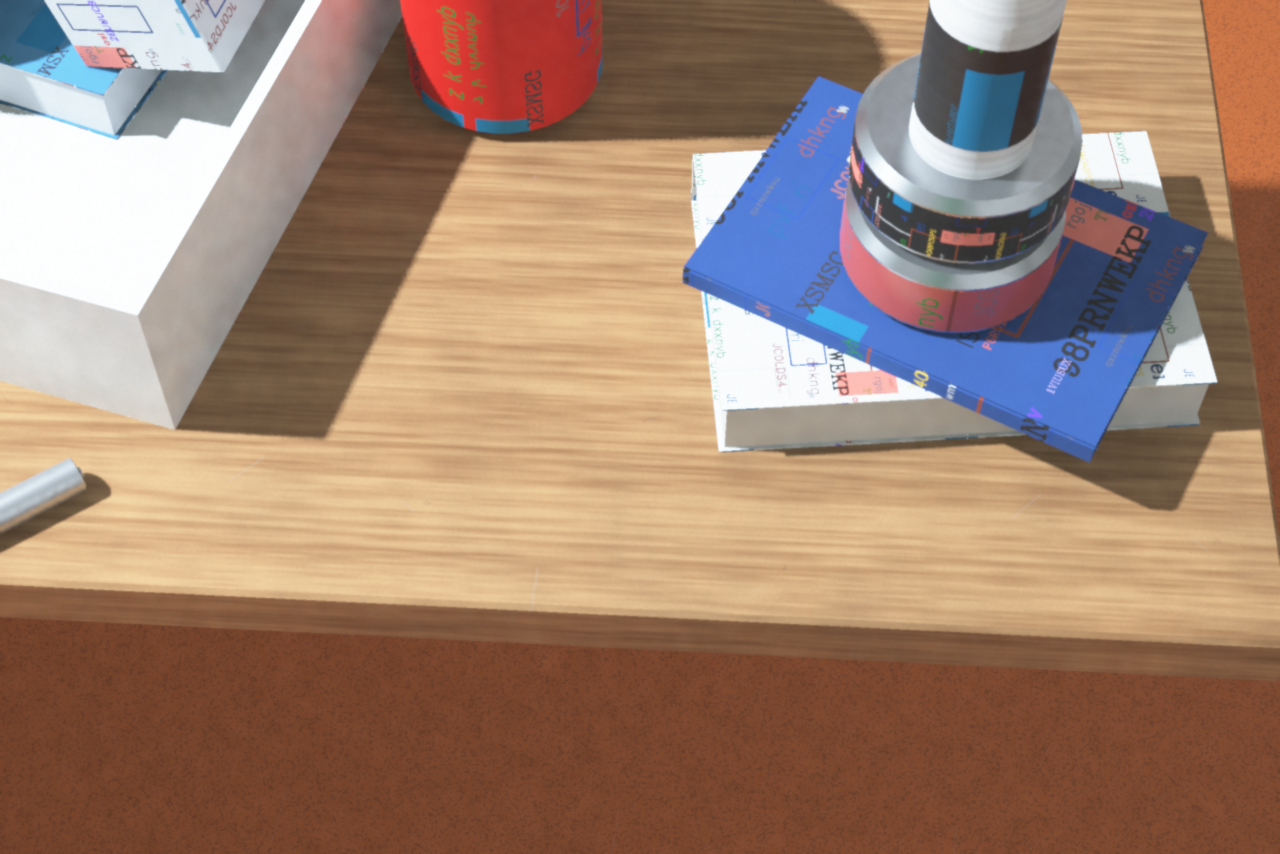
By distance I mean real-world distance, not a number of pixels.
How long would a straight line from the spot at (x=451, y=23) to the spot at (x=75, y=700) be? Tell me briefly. Straight line: 76.1 centimeters.
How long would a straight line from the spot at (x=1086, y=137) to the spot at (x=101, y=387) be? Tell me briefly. Straight line: 42.0 centimeters.
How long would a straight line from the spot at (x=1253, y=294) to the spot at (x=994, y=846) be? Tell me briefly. Straight line: 53.7 centimeters.
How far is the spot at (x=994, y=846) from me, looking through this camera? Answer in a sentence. It's about 137.9 centimeters away.
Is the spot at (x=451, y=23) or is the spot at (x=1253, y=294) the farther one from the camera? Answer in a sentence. That's the spot at (x=1253, y=294).
